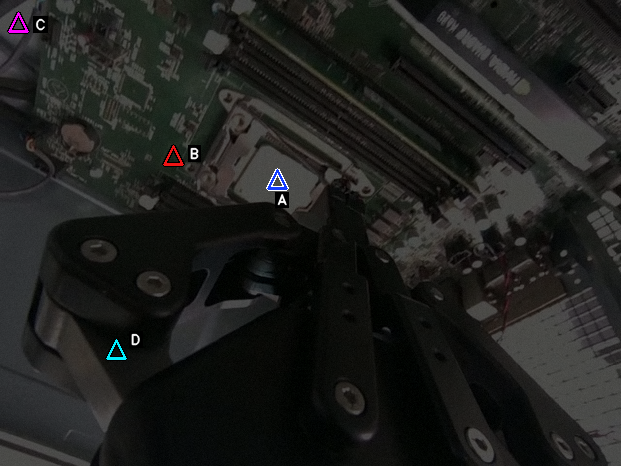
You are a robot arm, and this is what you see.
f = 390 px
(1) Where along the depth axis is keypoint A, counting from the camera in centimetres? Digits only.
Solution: 22.5
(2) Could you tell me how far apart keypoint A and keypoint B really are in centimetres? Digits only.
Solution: 6.8
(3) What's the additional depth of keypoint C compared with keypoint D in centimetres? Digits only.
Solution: 14.2
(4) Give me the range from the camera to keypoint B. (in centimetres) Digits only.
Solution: 23.6
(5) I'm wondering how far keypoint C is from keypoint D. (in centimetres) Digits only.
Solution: 23.4
